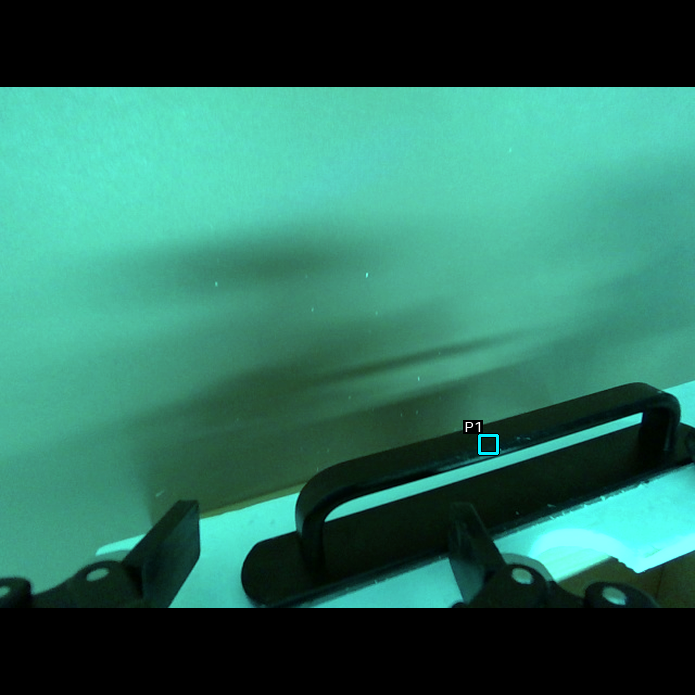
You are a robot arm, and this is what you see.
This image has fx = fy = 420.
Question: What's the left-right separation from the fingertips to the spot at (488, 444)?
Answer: My estimate is 6.7 cm right.

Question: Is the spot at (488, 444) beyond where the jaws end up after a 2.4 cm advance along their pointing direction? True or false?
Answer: False.

